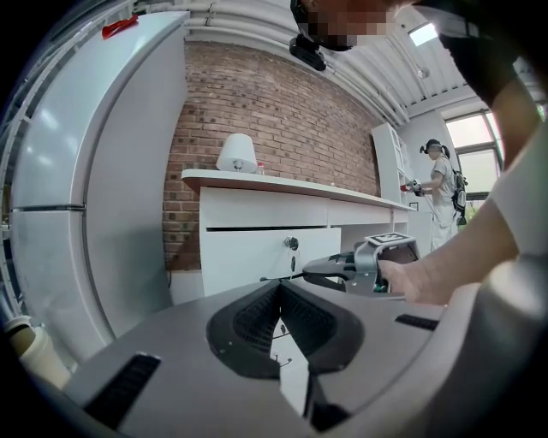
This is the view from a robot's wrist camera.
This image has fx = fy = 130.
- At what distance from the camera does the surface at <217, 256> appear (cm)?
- 23.4 cm
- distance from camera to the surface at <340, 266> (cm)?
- 18.1 cm
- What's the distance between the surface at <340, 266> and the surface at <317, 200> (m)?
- 0.187 m
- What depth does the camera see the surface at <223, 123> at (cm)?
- 71.8 cm
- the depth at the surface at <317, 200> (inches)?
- 12.8 in
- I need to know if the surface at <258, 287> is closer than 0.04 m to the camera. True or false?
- false
